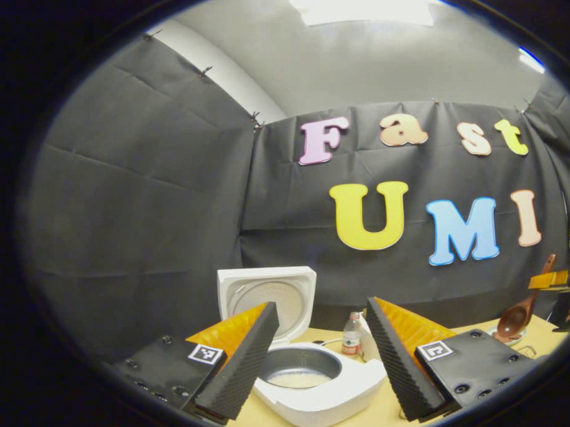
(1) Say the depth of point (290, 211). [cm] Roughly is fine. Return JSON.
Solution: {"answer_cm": 102}
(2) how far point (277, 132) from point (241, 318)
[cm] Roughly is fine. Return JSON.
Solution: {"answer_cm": 138}
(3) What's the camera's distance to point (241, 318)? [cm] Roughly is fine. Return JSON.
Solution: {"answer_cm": 12}
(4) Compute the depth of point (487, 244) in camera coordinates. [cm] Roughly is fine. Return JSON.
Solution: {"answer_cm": 49}
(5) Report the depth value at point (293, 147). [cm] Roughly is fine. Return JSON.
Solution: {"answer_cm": 117}
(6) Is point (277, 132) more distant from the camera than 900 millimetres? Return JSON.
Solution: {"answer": true}
